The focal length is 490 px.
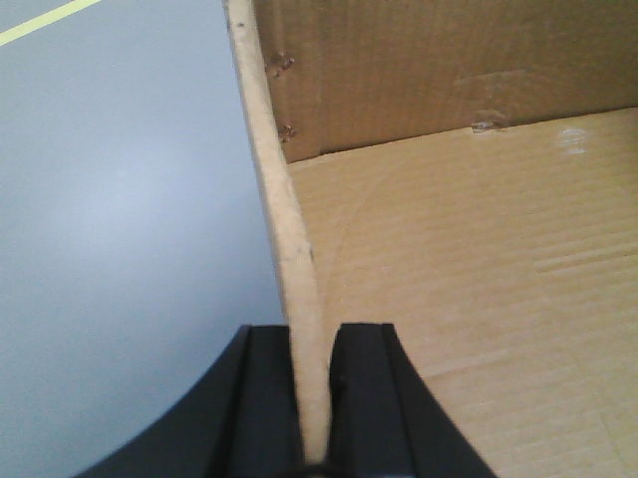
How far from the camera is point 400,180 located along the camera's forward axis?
12.82 inches

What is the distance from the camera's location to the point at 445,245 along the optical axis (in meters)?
0.304

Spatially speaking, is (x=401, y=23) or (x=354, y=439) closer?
(x=354, y=439)

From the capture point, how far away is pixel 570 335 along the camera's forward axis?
0.278m

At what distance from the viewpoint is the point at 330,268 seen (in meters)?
0.297

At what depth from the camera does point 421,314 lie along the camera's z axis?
0.284 metres

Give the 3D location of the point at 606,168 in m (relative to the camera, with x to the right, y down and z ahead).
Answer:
(0.199, -0.032, 0.330)

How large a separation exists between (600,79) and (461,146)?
95 mm

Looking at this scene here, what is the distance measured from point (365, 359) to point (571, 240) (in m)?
0.262

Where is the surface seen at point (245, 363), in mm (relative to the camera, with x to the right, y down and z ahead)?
(-12, 28, 96)

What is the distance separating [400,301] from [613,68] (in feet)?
0.660

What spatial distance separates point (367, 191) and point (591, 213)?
142mm

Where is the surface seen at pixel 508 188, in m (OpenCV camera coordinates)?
(0.132, -0.019, 0.324)

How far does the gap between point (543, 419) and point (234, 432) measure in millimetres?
233

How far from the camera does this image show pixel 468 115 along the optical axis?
0.329m

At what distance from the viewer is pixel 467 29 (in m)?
0.269

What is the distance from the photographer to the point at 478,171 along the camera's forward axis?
0.329 m

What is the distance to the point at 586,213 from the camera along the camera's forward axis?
1.036 feet

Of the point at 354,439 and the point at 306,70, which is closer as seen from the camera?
the point at 354,439

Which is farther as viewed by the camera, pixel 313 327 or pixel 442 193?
pixel 442 193

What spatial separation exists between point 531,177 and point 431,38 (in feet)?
0.407
